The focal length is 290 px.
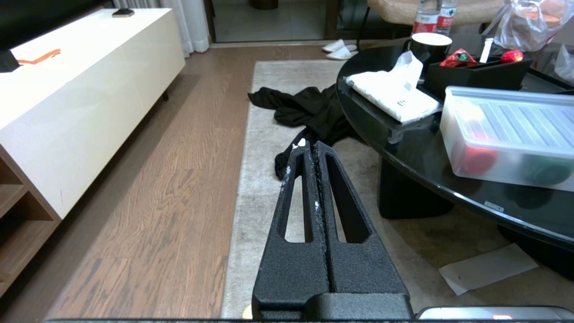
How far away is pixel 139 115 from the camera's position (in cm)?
120.8

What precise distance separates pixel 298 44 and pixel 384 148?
6.414ft

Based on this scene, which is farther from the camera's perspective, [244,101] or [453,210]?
[244,101]

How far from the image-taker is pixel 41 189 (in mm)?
756

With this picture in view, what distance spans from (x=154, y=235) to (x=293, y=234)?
441 millimetres

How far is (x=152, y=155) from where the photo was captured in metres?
1.222

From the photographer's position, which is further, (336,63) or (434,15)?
(336,63)

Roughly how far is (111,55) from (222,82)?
0.772 meters

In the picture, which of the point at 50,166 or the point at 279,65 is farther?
the point at 279,65

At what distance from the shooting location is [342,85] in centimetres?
73.4

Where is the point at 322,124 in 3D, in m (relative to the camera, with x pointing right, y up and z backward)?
(0.153, 0.184, -1.293)

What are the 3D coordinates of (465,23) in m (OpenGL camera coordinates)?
(0.925, 0.746, -1.529)

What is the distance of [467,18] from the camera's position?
1510mm

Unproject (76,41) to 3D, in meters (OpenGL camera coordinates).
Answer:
(-0.768, 0.457, -1.068)

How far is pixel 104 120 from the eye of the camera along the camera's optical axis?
3.259 ft

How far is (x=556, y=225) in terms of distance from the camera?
0.419m

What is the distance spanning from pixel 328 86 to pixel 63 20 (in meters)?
1.350

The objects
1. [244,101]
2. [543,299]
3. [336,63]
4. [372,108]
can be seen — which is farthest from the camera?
[336,63]

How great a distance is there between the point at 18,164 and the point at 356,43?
2185 mm

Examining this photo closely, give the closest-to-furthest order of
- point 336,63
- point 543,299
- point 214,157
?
point 543,299
point 214,157
point 336,63

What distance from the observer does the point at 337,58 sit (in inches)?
80.88

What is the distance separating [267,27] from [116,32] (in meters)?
1.742

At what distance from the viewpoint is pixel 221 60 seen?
2.025 meters
